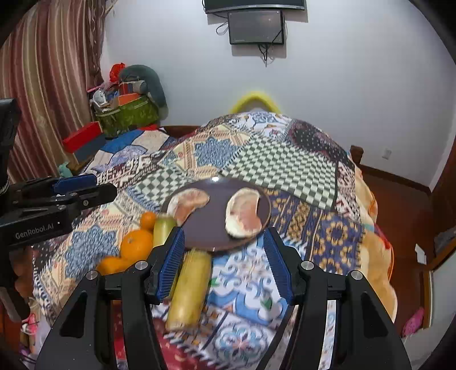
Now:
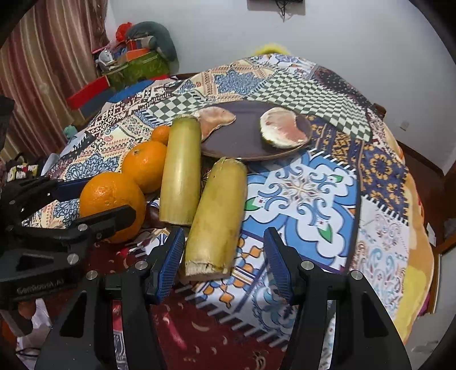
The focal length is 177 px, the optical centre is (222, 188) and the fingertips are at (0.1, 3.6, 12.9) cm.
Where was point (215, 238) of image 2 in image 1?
[186, 309]
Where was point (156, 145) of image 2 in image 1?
[145, 234]
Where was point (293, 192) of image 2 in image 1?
[246, 272]
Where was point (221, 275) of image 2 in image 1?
[191, 329]
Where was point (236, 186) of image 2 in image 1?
[201, 274]
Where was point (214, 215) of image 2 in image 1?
[185, 294]
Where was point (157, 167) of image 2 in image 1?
[146, 253]
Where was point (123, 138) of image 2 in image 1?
[118, 214]
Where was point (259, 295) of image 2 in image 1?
[217, 341]
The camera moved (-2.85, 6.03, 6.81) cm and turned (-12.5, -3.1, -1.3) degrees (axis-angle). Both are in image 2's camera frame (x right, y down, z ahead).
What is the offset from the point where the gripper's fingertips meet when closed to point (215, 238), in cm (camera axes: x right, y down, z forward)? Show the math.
Same point in image 1: (186, 309)
Lens distortion: too large to triangulate
Estimated depth ~ 11.7 cm
Right of the camera = (x - centre x) * depth / focal length = (215 - 222) * 11.7 / 177 = -0.5 cm
Down from the camera = (y - centre y) * depth / focal length = (238 - 188) * 11.7 / 177 = 3.3 cm
Offset = (right, down, depth) - fingertips = (-0.5, 3.3, 11.7) - (0.1, 3.6, 12.9) = (-0.6, -0.3, -1.2) cm
Is that point where the fingertips would close? yes
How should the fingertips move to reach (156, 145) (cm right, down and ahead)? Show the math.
Same point in image 1: (145, 234)
Lens distortion: too large to triangulate
Estimated depth ~ 17.6 cm
Right of the camera ~ -7.1 cm
Down from the camera ~ -4.7 cm
Offset = (right, down, depth) - fingertips = (-7.1, -4.7, 17.6) - (0.1, 3.6, 12.9) = (-7.2, -8.3, 4.7) cm
Is that point where the fingertips would close? no
